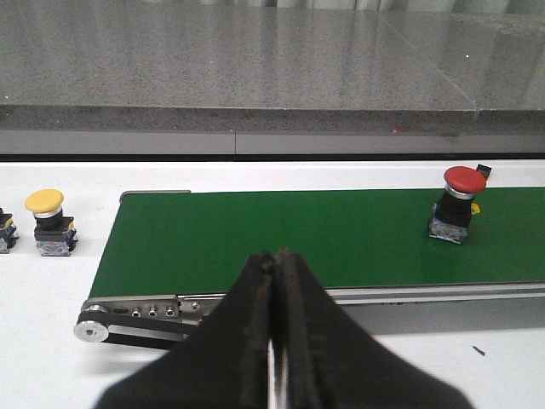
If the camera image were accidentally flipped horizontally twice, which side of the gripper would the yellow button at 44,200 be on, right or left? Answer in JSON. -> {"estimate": "left"}
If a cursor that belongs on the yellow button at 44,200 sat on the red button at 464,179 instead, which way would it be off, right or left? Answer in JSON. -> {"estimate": "right"}
